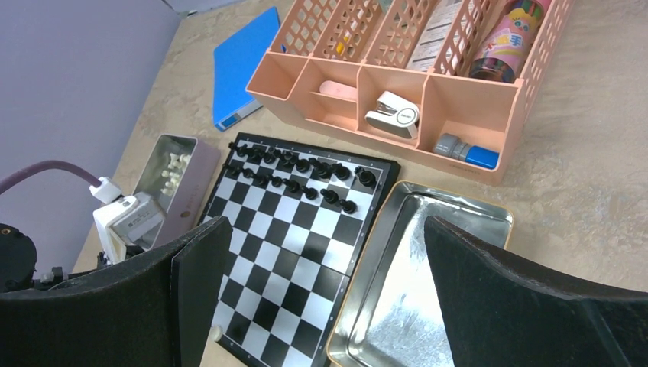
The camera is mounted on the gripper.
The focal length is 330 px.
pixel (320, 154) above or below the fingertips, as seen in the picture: above
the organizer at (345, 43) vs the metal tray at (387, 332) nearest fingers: metal tray
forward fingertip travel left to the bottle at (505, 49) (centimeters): 23.8
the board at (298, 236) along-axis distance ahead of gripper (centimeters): 13.0
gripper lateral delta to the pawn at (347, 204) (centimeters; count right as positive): +2.1
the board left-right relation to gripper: left
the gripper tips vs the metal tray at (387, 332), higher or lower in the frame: higher
